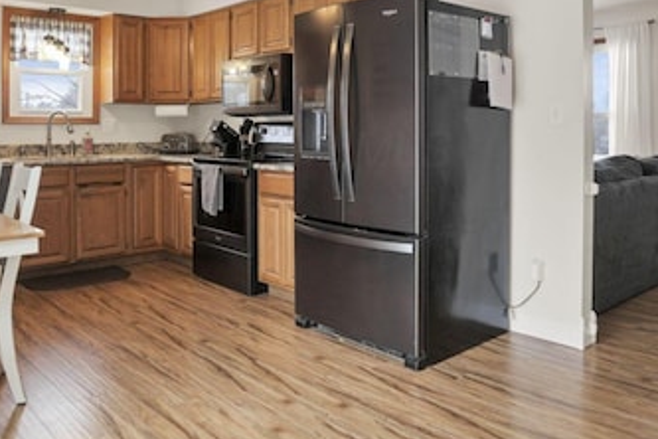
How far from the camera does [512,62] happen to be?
3363 mm

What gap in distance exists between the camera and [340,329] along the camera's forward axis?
338cm

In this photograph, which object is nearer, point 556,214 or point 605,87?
point 556,214

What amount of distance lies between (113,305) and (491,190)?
2450 mm

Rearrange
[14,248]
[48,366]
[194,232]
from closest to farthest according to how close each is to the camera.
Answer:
[14,248], [48,366], [194,232]

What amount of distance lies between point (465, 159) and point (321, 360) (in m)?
1.23

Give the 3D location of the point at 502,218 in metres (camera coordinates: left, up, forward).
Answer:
(-0.96, 0.02, 3.45)

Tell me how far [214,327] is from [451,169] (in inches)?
63.7

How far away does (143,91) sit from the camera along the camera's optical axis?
5.42 meters

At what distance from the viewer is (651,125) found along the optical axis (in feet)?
21.2

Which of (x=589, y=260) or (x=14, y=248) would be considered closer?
(x=14, y=248)

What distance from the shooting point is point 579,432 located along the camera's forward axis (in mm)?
2431

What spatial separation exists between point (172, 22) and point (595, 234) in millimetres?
3883

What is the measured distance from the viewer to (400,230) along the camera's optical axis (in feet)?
9.89

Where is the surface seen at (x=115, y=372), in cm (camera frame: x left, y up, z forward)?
(99, -69, 297)

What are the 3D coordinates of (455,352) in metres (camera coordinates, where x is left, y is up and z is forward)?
(-0.63, -0.66, 3.22)

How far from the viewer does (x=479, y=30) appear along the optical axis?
315cm

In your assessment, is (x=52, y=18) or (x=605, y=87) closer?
(x=52, y=18)

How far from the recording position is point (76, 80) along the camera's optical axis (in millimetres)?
5455

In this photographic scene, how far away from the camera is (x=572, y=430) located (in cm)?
245

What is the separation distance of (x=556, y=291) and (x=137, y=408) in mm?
2152

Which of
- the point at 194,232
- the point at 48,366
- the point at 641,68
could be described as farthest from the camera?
the point at 641,68

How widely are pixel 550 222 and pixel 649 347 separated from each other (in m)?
0.79
